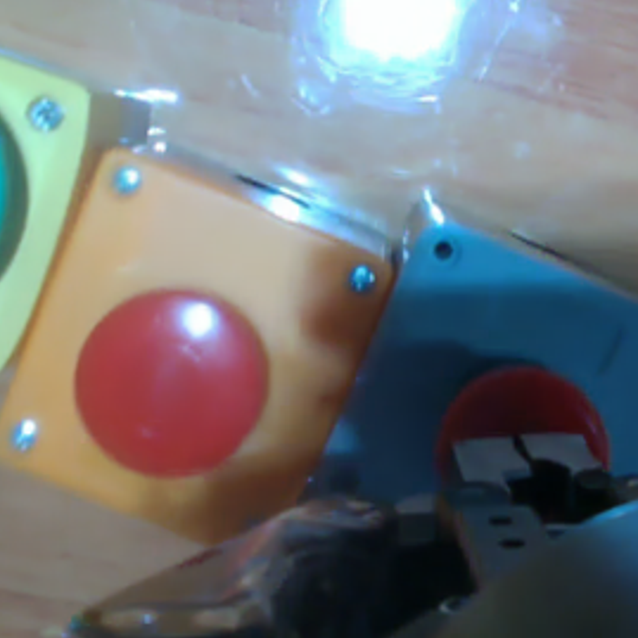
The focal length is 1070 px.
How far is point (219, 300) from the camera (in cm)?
24.7
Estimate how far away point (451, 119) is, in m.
0.31
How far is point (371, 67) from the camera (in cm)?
30.6
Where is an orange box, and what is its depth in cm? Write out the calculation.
Location: (214, 290)
Edges: (45, 286), (340, 410)
Apparent span = √((340 - 45)² + (410 - 286)²) = 320 px
Real span ≈ 7.4 cm
Distance = focal length × real span / apparent span = 1070 × 7.4 / 320 = 24.7 cm
